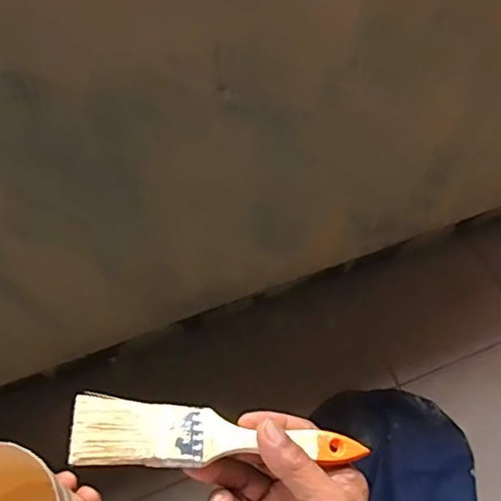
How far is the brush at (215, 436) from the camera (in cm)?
37.3
